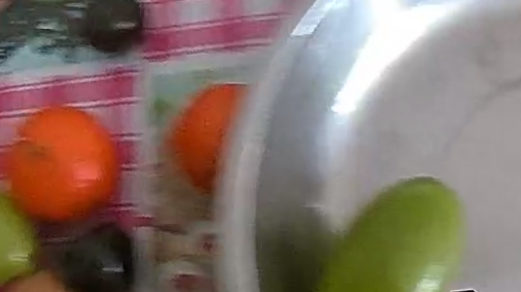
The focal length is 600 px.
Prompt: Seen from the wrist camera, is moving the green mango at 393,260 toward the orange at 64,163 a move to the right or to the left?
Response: left

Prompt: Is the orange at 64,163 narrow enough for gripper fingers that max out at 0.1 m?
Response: yes

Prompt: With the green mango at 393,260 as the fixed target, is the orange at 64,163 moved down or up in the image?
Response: down

